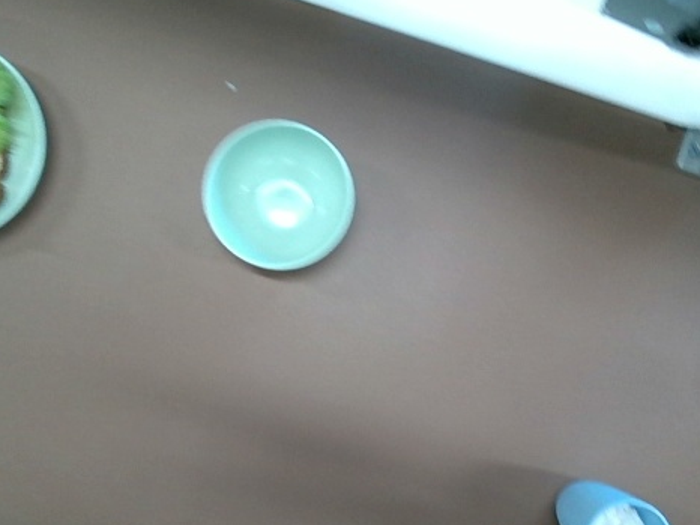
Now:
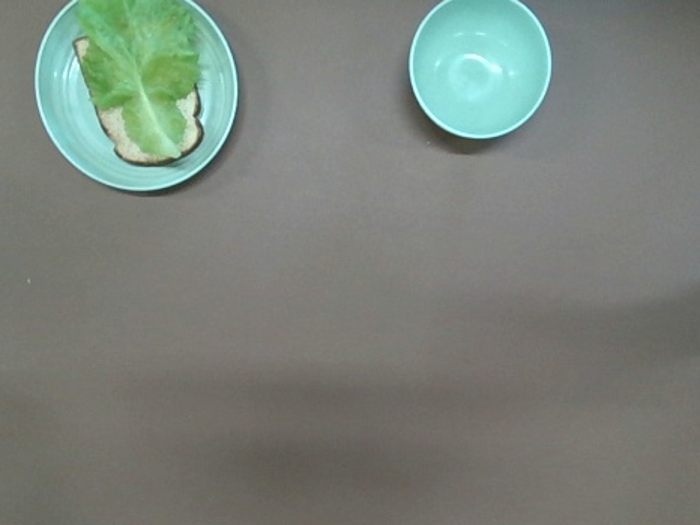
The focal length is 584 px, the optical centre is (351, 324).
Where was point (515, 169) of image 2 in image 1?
[315, 303]
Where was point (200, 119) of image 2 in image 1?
[3, 183]
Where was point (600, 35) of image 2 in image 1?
[424, 190]
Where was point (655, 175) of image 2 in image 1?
[458, 340]
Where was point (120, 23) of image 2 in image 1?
out of view
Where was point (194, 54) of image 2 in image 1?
[4, 120]
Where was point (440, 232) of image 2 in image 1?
[225, 350]
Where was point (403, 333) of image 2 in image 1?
[165, 446]
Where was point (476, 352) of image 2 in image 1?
[239, 484]
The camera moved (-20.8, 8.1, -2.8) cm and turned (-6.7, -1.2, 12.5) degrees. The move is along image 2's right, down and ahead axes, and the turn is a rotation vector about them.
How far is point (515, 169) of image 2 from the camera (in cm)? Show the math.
Match in image 1: (315, 303)
Lens distortion: small
With the camera's turn undone = (315, 303) rotated by (6.7, 1.2, -12.5) degrees = (316, 242)
Parallax in x = 316 - 515 = -199 px
Pixels from centre = 316 - 351 = -35 px
Depth = (focal length · move right - pixels from centre · move ahead) / parallax = (584 · (-20.8) - (-35) · (-2.8)) / (-199) = (-12147.2 - 98) / (-199) = -12245.2 / (-199) = 61.5 cm
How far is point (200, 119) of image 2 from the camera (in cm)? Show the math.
Match in image 1: (3, 183)
Lens distortion: small
With the camera's turn undone = (3, 183) rotated by (6.7, 1.2, -12.5) degrees = (-20, 191)
Parallax in x = -20 - 200 = -220 px
Pixels from centre = -20 - 351 = -371 px
Depth = (focal length · move right - pixels from centre · move ahead) / parallax = (584 · (-20.8) - (-371) · (-2.8)) / (-220) = (-12147.2 - 1038.8) / (-220) = -13186 / (-220) = 59.9 cm
